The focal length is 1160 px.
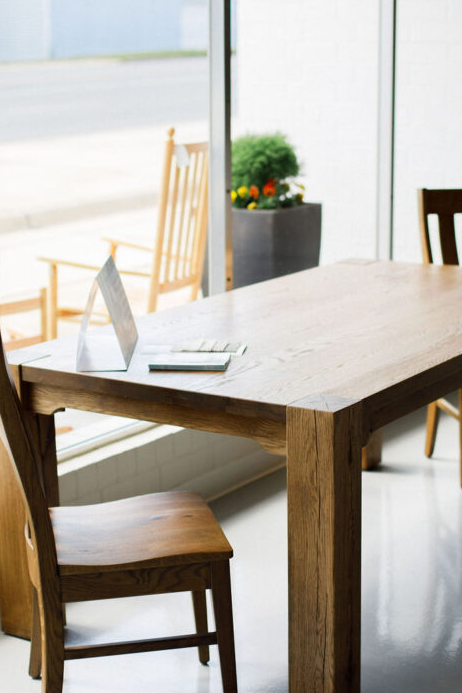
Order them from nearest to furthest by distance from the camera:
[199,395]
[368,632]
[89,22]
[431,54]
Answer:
[199,395] < [368,632] < [89,22] < [431,54]

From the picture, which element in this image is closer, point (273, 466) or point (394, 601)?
point (394, 601)

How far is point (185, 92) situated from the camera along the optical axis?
405 cm

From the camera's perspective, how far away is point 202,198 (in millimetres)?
4139

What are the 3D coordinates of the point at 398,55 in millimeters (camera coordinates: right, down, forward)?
(729, -1265, 5033)

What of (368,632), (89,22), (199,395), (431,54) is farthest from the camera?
(431,54)

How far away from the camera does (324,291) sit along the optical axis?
3579 mm

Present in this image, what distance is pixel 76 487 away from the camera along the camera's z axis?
3.46 metres

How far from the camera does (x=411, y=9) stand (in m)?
5.04

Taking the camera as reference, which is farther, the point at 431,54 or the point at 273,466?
the point at 431,54

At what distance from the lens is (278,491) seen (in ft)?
13.4

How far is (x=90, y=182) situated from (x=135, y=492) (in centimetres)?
107

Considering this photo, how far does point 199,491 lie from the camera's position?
3.98 metres

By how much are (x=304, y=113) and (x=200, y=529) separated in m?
2.67

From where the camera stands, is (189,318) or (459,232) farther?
(459,232)

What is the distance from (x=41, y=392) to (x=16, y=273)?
3.17 feet

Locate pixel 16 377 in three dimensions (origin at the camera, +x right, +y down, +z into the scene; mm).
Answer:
(-504, 73, 2731)

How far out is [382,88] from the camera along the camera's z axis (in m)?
4.92

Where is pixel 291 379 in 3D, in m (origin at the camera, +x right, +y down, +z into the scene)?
(0.14, 0.07, 2.58)

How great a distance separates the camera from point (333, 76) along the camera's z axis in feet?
15.8

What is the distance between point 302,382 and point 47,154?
153cm

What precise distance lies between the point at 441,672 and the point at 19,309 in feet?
5.59

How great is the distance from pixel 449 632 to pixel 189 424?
1003 mm
